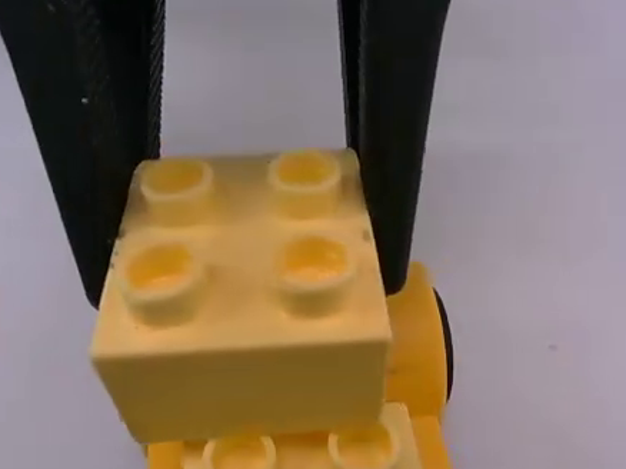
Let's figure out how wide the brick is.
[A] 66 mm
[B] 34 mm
B
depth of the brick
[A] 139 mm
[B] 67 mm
B
